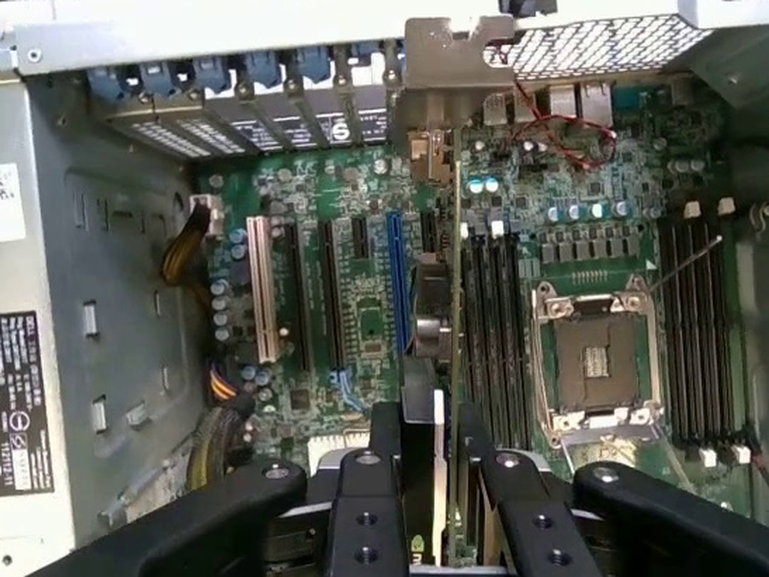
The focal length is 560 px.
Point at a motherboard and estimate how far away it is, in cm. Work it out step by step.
Location: (603, 352)
Edges: (214, 323), (735, 296)
Size in the image = √((735 − 214)² + (323 − 296)²) = 522 px
Physical size ≈ 31.7 cm
Distance from the camera = focal length × physical size ÷ size in the image = 560 × 31.7 ÷ 522 = 34.0 cm
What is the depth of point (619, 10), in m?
0.18
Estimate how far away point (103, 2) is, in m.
0.35
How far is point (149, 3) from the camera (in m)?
0.35
